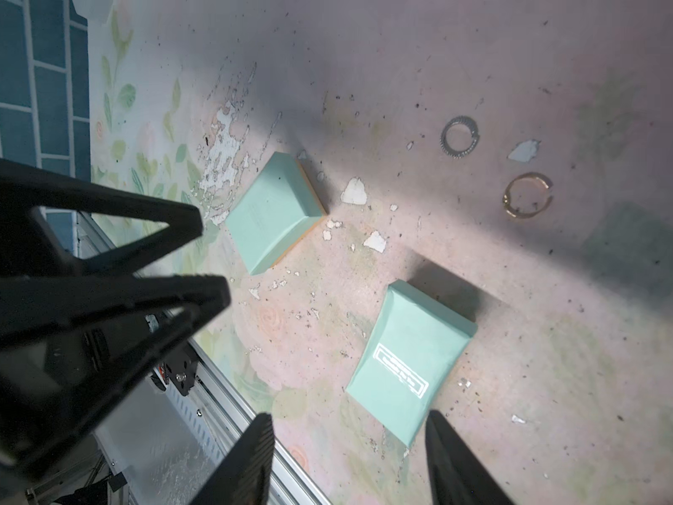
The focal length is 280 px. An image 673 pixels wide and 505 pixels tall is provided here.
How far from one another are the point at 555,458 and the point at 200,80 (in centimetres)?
38.5

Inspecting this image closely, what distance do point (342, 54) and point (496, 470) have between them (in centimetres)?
26.5

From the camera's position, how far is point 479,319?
6.45 inches

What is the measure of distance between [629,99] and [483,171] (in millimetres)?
59

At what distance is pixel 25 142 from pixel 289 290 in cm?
49.8

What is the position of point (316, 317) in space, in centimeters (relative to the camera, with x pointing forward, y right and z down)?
(23.6, -1.7, 5.1)

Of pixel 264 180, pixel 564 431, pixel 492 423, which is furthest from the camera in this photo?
pixel 264 180

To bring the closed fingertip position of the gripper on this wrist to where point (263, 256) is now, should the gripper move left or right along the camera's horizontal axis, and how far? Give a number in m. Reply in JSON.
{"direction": "left", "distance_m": 0.058}

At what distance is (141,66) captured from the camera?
0.340m

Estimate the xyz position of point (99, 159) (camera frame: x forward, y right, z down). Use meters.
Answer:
(0.447, -0.366, -0.132)

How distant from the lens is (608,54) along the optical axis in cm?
12.2

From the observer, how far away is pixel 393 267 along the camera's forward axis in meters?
0.190

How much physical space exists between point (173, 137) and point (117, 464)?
69.9 cm

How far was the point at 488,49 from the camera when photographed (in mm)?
146

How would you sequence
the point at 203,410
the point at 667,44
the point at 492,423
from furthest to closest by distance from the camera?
the point at 203,410 > the point at 492,423 > the point at 667,44

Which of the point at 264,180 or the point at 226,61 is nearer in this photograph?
the point at 264,180

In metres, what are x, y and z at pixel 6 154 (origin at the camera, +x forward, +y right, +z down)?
(0.427, -0.483, -0.133)

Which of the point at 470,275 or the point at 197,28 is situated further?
the point at 197,28

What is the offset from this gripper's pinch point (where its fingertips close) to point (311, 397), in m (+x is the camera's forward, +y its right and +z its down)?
(0.158, -0.024, 0.068)

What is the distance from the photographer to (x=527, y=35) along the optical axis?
0.450ft

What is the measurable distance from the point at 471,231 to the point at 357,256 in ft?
0.253

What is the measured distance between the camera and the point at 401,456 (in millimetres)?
206

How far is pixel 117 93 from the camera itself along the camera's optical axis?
381 mm

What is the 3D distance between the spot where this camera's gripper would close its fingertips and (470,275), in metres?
0.111

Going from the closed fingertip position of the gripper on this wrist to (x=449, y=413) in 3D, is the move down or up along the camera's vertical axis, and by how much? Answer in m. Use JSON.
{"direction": "down", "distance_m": 0.044}

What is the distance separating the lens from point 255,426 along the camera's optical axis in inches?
3.34

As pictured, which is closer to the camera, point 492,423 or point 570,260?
point 570,260
